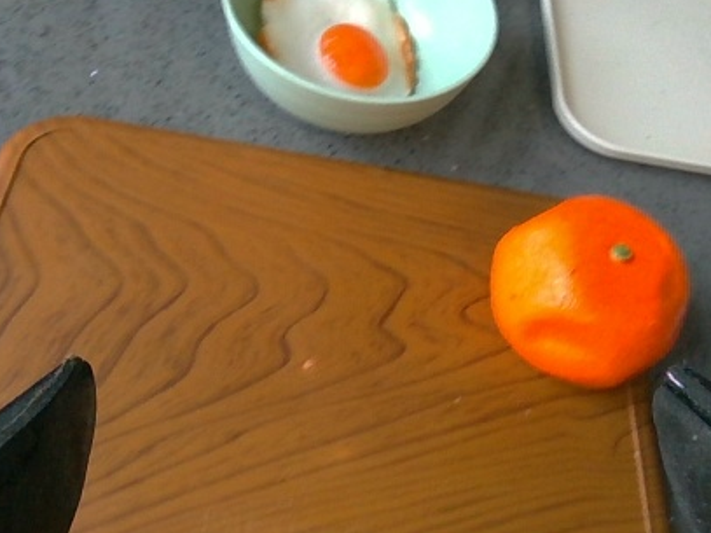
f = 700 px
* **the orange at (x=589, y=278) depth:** 24.7 centimeters.
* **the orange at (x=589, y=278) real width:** 7.2 centimeters.
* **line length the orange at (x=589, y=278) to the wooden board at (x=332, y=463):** 11.5 centimeters.
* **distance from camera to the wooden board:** 25.9 centimeters.
